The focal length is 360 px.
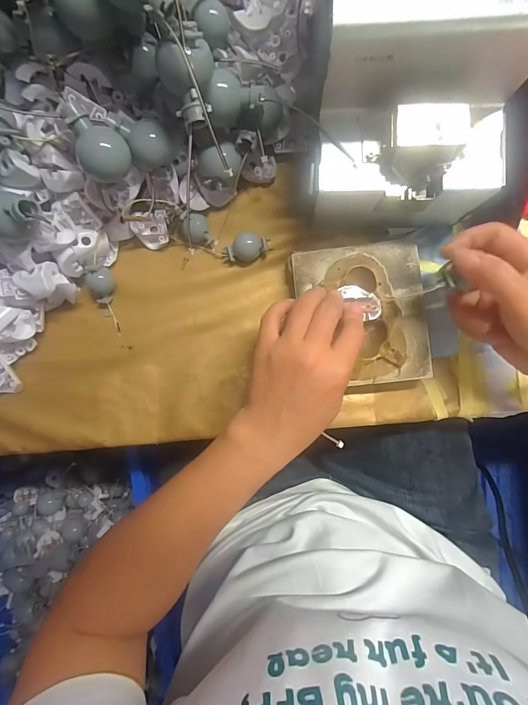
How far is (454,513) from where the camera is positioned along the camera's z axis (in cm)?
37.1

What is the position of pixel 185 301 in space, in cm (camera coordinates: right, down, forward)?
(-7.1, -4.7, 32.5)

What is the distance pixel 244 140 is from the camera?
0.918 ft

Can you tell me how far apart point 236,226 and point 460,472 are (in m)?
0.33

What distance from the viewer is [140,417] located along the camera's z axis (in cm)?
33.1

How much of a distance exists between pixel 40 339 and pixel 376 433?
1.126 feet

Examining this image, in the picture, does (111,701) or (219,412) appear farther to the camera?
(219,412)

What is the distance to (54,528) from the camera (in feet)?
1.90

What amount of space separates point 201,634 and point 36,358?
0.938 ft

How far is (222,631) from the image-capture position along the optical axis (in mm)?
311

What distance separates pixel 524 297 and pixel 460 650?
0.21m

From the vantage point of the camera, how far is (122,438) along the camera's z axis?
0.34m

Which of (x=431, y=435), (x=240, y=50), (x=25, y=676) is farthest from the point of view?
(x=431, y=435)

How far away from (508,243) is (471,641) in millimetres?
254

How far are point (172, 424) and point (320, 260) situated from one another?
0.642ft

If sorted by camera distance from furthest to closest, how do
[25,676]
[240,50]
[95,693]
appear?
[240,50] > [25,676] > [95,693]

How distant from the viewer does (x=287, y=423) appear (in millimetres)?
239

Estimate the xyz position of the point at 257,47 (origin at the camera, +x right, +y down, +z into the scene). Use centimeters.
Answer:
(-0.6, -24.4, 28.2)

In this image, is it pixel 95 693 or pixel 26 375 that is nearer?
pixel 95 693

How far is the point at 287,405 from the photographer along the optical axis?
0.24 m

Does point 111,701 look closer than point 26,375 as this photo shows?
Yes

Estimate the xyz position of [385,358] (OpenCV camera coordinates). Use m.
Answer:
(0.100, 0.005, 0.297)

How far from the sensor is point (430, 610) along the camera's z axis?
0.955 ft
